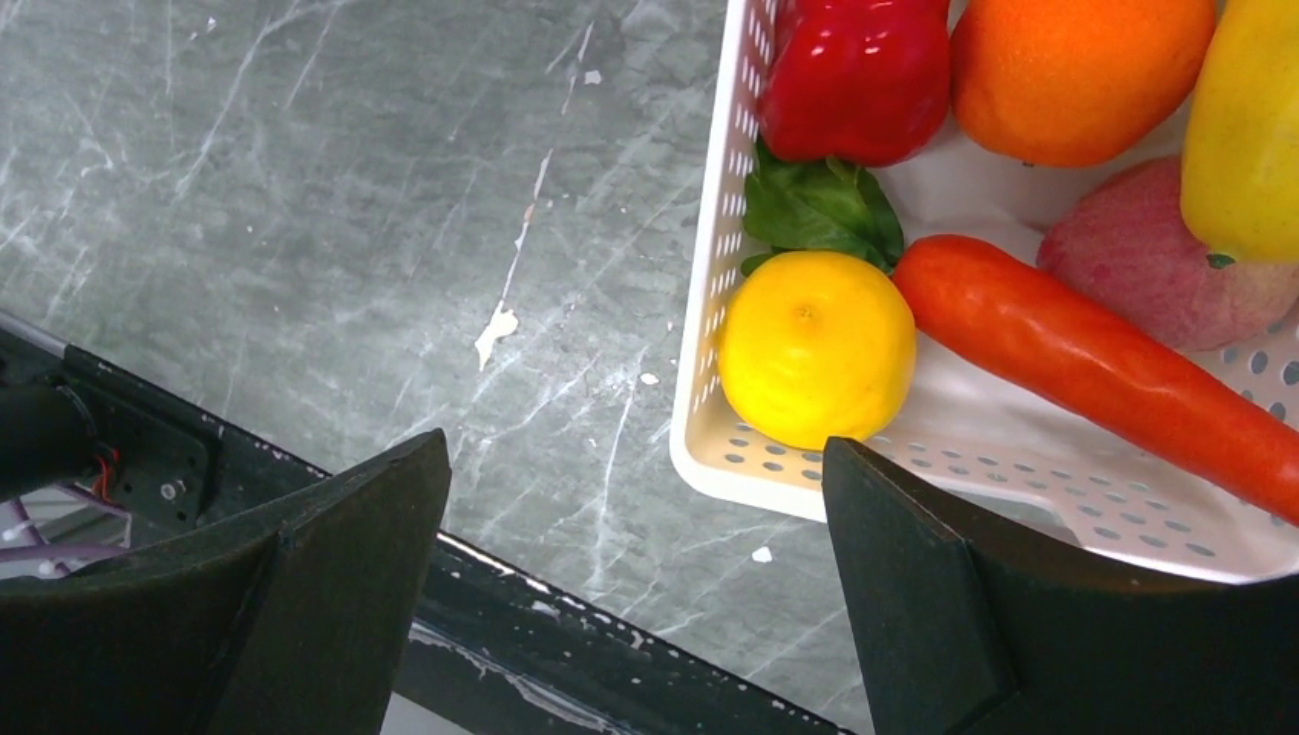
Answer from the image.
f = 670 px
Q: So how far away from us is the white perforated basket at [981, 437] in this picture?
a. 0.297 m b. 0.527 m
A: a
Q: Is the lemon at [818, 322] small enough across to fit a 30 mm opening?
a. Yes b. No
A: b
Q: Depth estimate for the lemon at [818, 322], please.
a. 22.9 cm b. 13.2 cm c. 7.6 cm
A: a
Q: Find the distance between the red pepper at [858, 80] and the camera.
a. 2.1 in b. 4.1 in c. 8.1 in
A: c
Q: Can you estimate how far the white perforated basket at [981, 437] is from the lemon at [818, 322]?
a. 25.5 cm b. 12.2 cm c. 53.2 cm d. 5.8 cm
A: b
